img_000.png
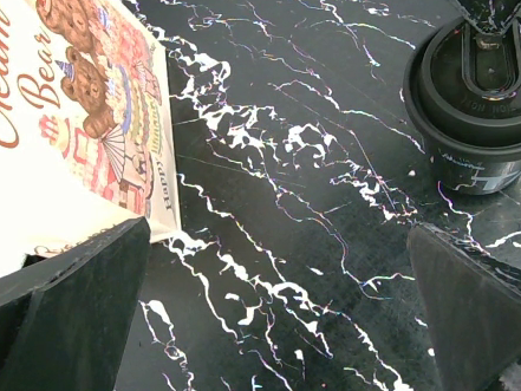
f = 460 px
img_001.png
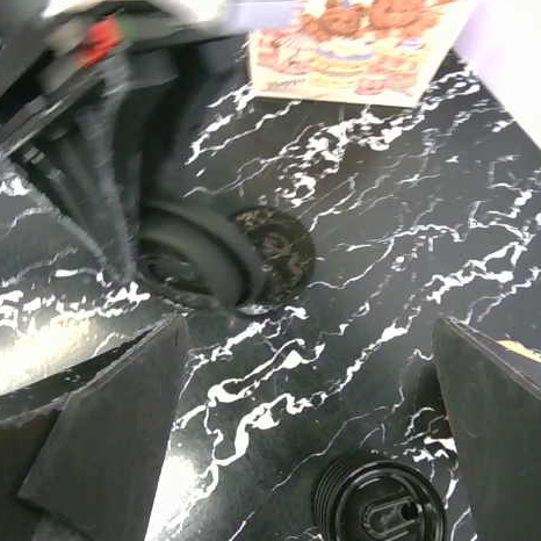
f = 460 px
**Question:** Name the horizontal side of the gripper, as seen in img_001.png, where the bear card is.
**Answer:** right

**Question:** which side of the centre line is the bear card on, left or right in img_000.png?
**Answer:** left

